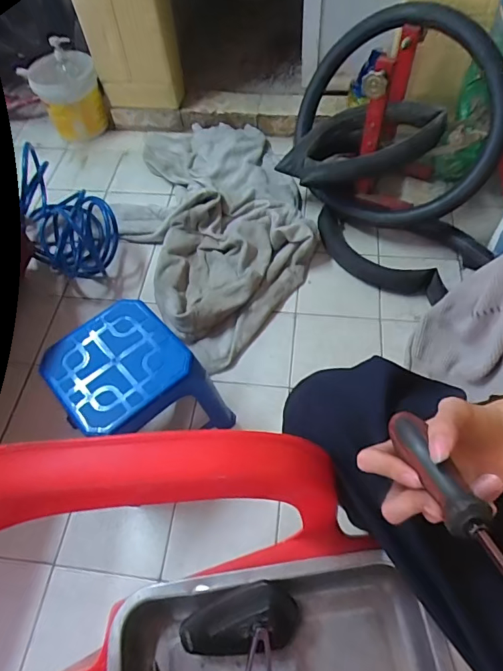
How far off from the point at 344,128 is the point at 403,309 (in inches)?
20.34

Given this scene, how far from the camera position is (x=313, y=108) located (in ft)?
4.192

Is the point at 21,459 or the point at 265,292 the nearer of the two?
the point at 21,459

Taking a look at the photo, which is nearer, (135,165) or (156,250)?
(156,250)

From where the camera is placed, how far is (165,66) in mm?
1458

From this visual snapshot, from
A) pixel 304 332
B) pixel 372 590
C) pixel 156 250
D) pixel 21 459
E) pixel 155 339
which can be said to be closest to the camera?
pixel 21 459

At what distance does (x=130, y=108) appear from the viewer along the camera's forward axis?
1.581 m

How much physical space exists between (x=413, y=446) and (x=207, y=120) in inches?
59.37

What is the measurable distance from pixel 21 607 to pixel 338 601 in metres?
0.719

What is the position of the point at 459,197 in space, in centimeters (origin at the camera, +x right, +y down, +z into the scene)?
(49.5, -32.9, 109.0)

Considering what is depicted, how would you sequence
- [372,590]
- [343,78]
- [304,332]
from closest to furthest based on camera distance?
1. [372,590]
2. [304,332]
3. [343,78]

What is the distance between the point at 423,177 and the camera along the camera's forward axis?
1.368m

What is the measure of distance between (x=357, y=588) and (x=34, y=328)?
39.33 inches

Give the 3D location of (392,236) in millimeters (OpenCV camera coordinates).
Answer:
(378, -265, 1227)

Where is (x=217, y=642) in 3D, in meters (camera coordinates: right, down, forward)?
(-0.031, 0.278, 0.414)

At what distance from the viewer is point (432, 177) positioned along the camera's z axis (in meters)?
1.354

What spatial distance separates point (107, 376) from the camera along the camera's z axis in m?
0.767

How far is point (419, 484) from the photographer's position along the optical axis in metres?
0.310

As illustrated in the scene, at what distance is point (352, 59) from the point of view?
132.7 centimetres

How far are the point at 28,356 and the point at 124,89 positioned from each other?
97.7 cm

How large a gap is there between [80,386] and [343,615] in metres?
0.523

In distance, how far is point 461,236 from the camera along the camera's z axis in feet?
3.858

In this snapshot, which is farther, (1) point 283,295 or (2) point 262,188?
(2) point 262,188
